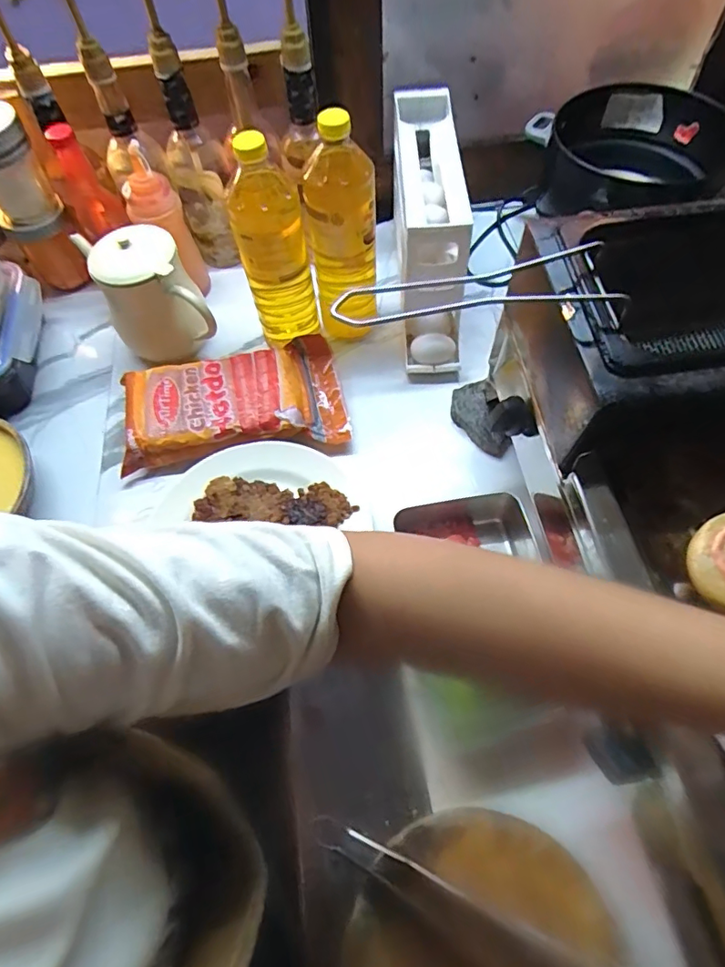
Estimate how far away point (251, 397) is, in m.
0.625
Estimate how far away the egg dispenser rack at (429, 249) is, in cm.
67.5
